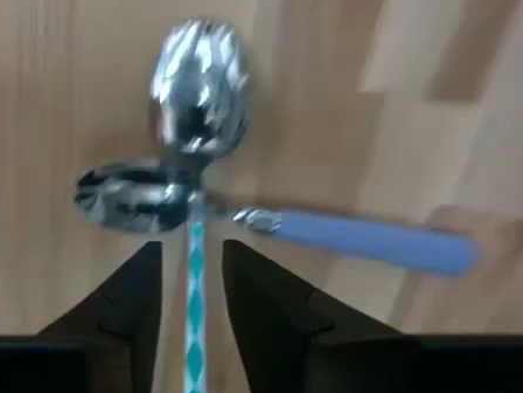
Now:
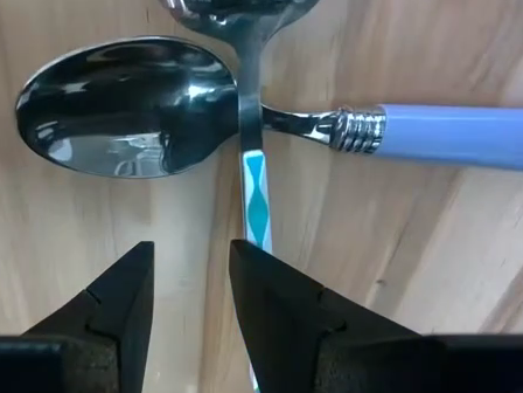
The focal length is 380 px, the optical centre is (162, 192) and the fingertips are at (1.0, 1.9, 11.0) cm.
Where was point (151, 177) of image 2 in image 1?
[145, 232]
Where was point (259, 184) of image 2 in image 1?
[198, 245]
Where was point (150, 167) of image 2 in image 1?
[145, 226]
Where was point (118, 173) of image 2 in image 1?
[125, 229]
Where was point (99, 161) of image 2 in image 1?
[117, 221]
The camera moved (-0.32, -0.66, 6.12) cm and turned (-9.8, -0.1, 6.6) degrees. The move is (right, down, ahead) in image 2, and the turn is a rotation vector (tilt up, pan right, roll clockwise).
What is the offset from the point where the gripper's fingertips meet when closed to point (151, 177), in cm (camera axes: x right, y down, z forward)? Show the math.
Match in image 1: (145, 232)
Lens distortion: small
With the camera's turn undone = (145, 232) rotated by (9.8, 0.1, -6.6) degrees = (147, 169)
Disparity in y = 169 - 177 = -8 px, too small to triangulate
Depth: about 9.4 cm
Right of the camera = (x - centre x) * depth / focal length = (151 - 162) * 9.4 / 380 = -0.3 cm
Down from the camera = (y - centre y) * depth / focal length = (177 - 192) * 9.4 / 380 = -0.4 cm
From the fingertips = (right, down, depth) - fingertips = (-0.3, -0.4, 9.4) - (1.0, 1.9, 11.0) = (-1.3, -2.3, -1.6) cm
Between the fingers? no
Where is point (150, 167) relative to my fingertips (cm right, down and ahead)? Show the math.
Match in image 1: (145, 226)
Lens distortion: small
With the camera's turn undone = (145, 226) rotated by (9.8, 0.1, -6.6) degrees = (146, 163)
Disparity in x = 146 - 150 = -4 px, too small to triangulate
Depth: about 9.2 cm
Right of the camera = (x - centre x) * depth / focal length = (150 - 162) * 9.2 / 380 = -0.3 cm
Down from the camera = (y - centre y) * depth / focal length = (167 - 192) * 9.2 / 380 = -0.6 cm
From the fingertips = (right, down, depth) - fingertips = (-0.3, -0.6, 9.2) - (1.0, 1.9, 11.0) = (-1.3, -2.5, -1.8) cm
Between the fingers? no
